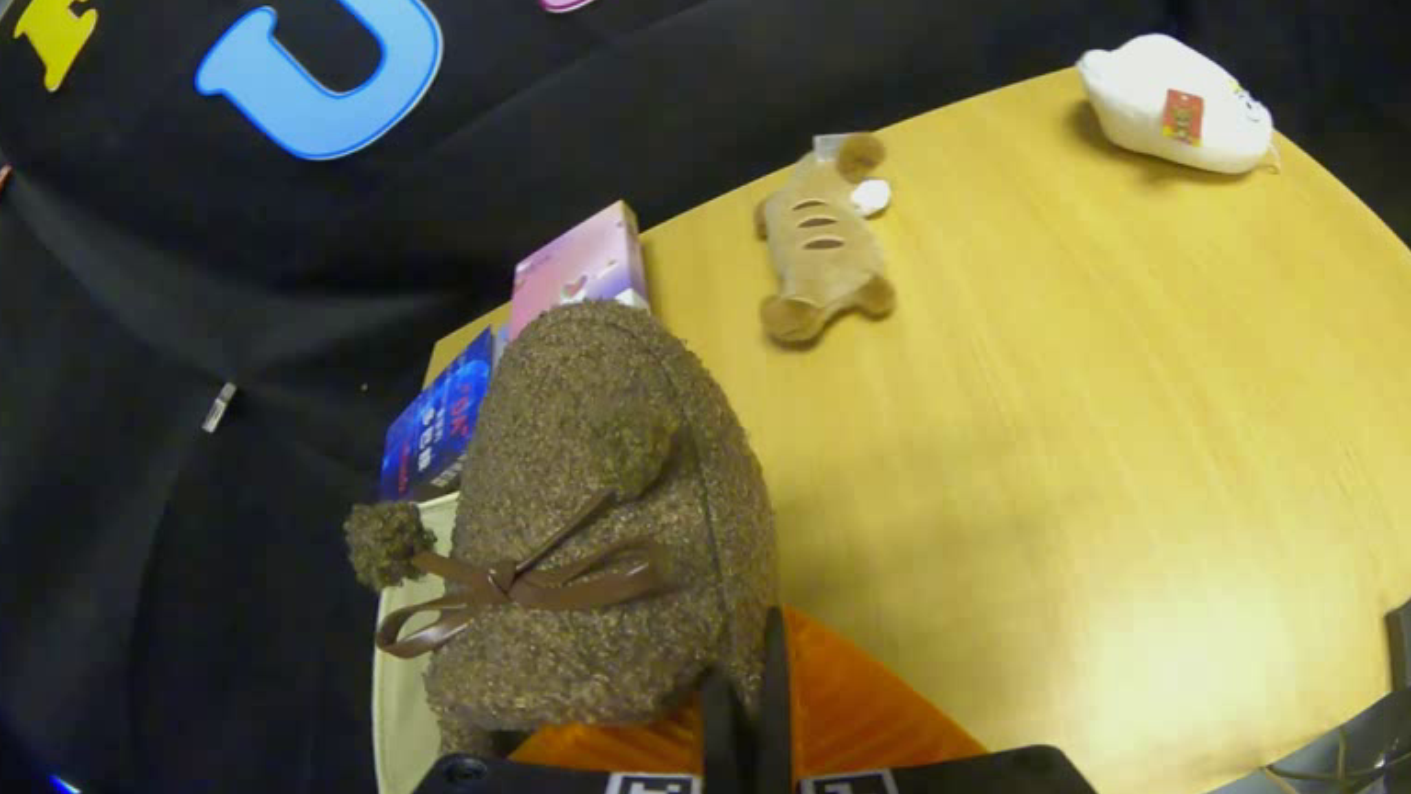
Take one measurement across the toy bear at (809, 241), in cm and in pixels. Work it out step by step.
Physical size ≈ 10.0 cm
Edges: (765, 246), (875, 236)
Size in pixels = √((875 - 765)² + (246 - 236)²) = 110 px
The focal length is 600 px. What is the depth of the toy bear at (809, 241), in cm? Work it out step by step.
Distance = focal length × physical size / size in pixels = 600 × 10.0 / 110 = 54.5 cm
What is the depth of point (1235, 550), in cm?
26.5
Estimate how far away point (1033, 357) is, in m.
0.421
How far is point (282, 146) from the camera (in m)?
0.564
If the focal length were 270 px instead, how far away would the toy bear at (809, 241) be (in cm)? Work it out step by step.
Distance = focal length × physical size / size in pixels = 270 × 10.0 / 110 = 24.5 cm
